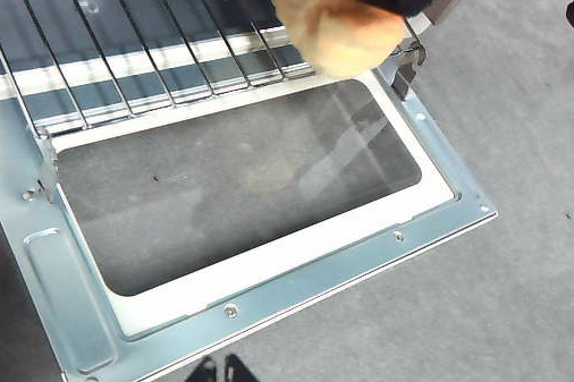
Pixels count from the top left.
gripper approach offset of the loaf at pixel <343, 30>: 15.1 centimeters
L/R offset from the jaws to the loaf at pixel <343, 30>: 5.8 centimeters right
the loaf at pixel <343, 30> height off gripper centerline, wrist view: 8.3 centimeters up
